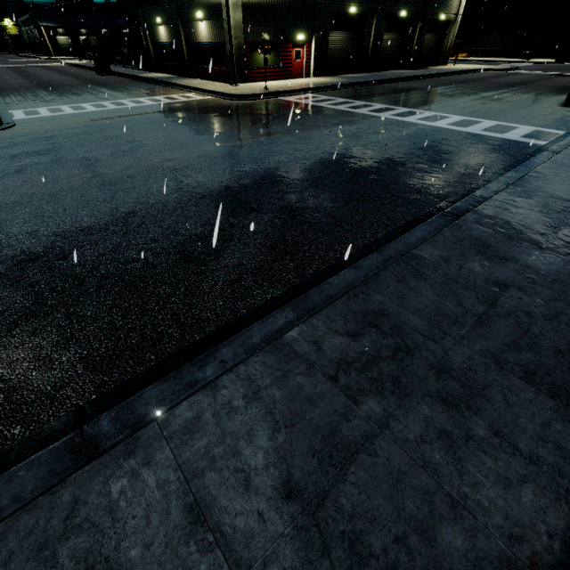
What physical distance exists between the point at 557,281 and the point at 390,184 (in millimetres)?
4194

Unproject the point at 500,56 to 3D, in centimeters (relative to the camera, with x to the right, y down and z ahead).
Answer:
(4505, -4784, 5969)

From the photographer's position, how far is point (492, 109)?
48.7 feet

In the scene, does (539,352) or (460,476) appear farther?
(539,352)

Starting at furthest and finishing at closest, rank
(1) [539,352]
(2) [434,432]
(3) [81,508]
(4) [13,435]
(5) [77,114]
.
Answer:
(5) [77,114], (1) [539,352], (4) [13,435], (2) [434,432], (3) [81,508]

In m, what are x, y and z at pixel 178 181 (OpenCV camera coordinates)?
(-2.71, -2.64, 7.25)

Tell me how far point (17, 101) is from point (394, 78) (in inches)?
1094

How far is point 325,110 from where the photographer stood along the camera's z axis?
48.0ft

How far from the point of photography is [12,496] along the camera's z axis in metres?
1.98

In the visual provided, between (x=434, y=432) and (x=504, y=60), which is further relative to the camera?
(x=504, y=60)

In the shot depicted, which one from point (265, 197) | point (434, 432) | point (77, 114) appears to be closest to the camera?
point (434, 432)

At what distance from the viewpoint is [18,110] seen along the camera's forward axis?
586 inches

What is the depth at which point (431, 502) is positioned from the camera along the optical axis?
196 centimetres

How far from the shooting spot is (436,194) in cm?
657

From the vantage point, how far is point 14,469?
6.89 feet

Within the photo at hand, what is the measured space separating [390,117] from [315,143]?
599cm

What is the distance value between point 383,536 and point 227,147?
10.3 m

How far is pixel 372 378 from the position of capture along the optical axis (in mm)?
2684

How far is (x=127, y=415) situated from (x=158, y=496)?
71 centimetres

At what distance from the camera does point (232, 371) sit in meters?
2.75

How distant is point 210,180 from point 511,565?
7.80 m

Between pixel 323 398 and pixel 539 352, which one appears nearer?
pixel 323 398

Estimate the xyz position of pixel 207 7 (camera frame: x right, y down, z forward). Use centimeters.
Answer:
(-563, -2027, 2083)
